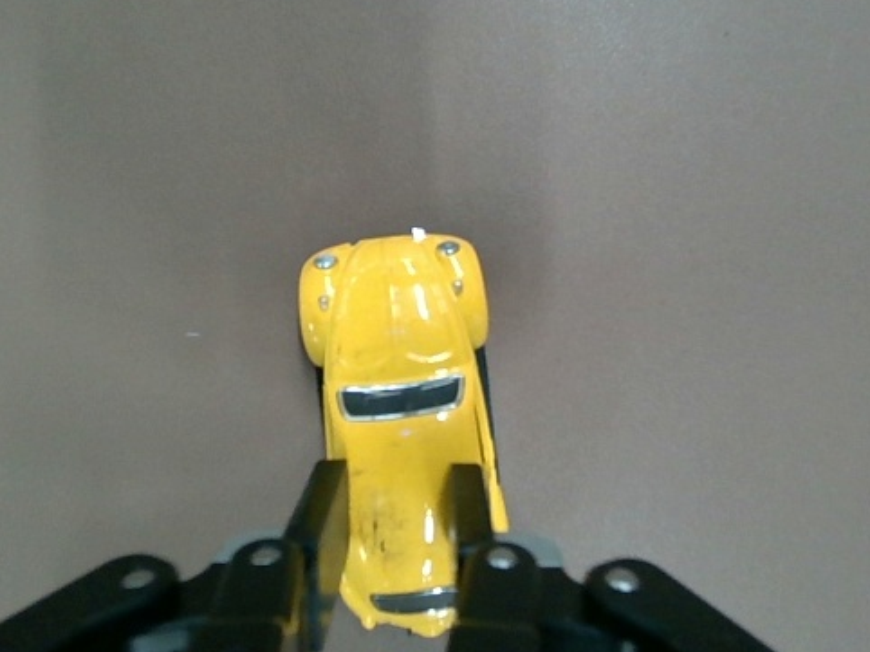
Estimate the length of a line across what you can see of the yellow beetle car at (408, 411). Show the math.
Real size ≈ 9.2 cm
Opposite edges: (381, 237), (443, 631)
Apparent size = √((443 − 381)² + (631 − 237)²) = 399 px
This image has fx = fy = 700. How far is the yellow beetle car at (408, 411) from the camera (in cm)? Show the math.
Distance = focal length × real size ÷ apparent size = 700 × 9.2 ÷ 399 = 16.1 cm
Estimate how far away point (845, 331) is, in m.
0.19
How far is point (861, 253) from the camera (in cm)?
18.6
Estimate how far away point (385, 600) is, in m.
0.16
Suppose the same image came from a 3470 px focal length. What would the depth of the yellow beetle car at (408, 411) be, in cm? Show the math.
Distance = focal length × real size ÷ apparent size = 3470 × 9.2 ÷ 399 = 80.0 cm
